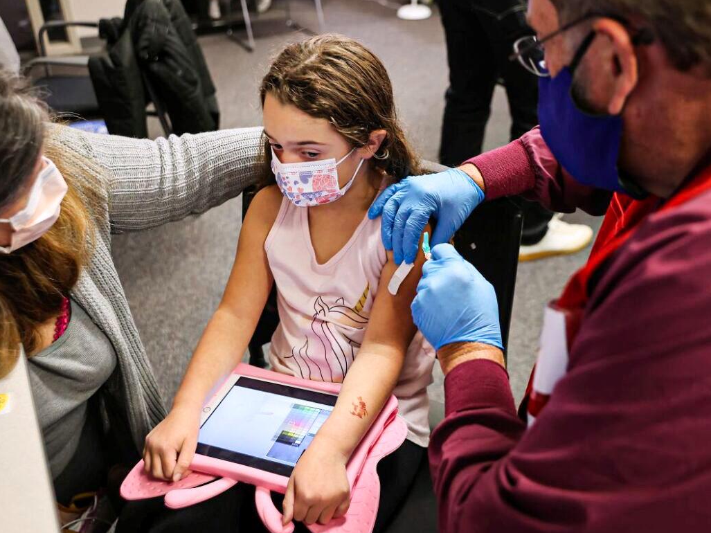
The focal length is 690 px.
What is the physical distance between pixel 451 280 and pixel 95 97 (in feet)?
7.04

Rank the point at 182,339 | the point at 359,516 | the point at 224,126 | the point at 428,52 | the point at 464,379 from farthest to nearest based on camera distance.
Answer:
the point at 428,52 > the point at 224,126 > the point at 182,339 > the point at 359,516 > the point at 464,379

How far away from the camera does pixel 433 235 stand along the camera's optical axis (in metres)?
1.24

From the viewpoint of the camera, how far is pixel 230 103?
384 centimetres

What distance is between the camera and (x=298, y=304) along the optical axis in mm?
1345

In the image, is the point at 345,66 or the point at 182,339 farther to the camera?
the point at 182,339

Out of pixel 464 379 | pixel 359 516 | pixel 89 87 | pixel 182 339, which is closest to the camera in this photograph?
pixel 464 379

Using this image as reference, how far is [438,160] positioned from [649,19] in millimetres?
2486

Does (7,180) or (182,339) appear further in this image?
(182,339)

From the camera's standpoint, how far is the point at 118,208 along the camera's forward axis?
135cm

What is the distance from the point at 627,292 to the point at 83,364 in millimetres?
981

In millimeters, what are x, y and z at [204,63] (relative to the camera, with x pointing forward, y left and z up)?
(2694, 588, 792)

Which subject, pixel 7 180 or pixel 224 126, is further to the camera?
pixel 224 126

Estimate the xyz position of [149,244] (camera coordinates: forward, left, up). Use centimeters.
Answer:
(285, 85, 9)

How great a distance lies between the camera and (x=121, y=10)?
15.3ft

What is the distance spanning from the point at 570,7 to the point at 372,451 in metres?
0.76

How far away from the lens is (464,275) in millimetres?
1038

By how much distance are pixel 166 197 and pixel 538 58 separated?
2.53 feet

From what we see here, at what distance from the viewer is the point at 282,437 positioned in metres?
1.16

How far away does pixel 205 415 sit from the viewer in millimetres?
1216

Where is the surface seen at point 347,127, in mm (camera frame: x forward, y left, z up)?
(1211, 15, 242)

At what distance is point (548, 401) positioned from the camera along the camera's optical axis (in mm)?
704

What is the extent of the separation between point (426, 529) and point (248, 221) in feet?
2.17
